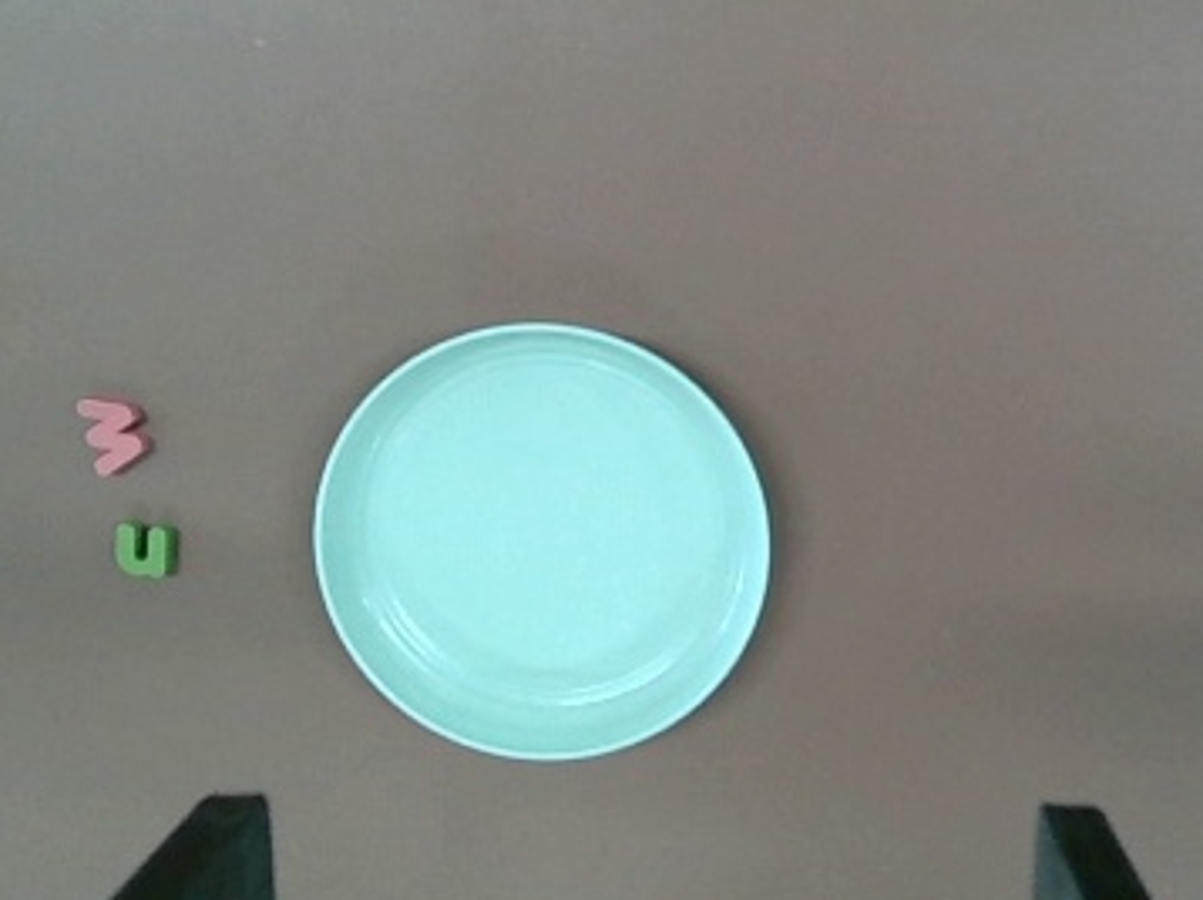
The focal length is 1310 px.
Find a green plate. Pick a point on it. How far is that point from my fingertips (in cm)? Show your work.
Where the fingertips would meet: at (665, 834), depth ~ 16.4 cm
Green plate: at (546, 538), depth ~ 58.7 cm
Forward = object depth - fingertip depth = 58.7 - 16.4 = 42.3 cm
Right of the fingertips ~ -8.2 cm
Down from the fingertips ~ 2.0 cm
Distance = sqrt(forward**2 + right**2 + down**2) = sqrt(42.3**2 + (-8.2)**2 + 2.0**2) = 43.1 cm
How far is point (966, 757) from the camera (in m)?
0.605
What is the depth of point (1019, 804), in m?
0.609
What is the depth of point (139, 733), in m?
0.613
